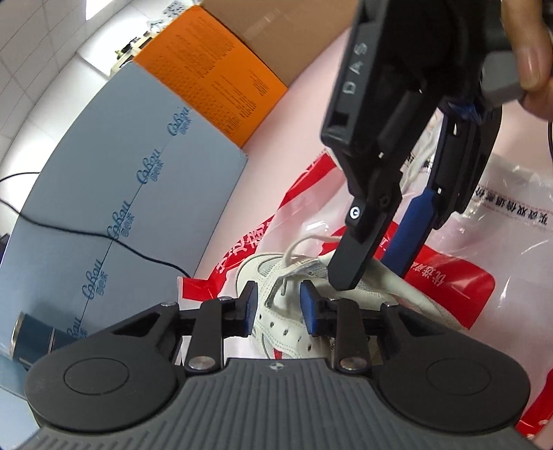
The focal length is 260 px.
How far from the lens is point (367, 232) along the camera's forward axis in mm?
100

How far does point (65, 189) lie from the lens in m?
0.25

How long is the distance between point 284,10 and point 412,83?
589 mm

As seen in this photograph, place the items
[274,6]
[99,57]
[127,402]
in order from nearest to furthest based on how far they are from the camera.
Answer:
1. [127,402]
2. [274,6]
3. [99,57]

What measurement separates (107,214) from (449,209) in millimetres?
369

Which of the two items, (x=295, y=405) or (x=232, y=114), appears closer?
(x=295, y=405)

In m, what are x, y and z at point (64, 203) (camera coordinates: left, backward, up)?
(0.277, -0.254, 0.030)

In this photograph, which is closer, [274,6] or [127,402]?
[127,402]

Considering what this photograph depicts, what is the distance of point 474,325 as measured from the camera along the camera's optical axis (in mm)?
123

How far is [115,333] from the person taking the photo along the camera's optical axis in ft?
0.22

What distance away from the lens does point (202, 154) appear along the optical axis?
0.40 m

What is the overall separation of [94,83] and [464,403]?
14.204ft

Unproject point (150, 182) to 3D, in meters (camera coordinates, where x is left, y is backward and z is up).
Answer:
(0.183, -0.341, 0.062)

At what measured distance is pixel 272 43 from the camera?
0.47 meters

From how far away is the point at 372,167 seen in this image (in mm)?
81

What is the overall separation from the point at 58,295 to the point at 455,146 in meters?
0.42

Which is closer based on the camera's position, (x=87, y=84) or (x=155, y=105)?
(x=155, y=105)

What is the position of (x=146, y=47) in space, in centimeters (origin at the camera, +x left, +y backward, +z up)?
(24.0, -34.8, 32.8)

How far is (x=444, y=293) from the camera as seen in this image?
14.7cm

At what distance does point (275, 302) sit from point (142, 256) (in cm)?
24.5

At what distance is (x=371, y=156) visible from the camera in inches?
3.06

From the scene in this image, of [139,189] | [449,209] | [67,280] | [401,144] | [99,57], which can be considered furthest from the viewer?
[99,57]

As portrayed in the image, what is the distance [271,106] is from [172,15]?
14.674ft
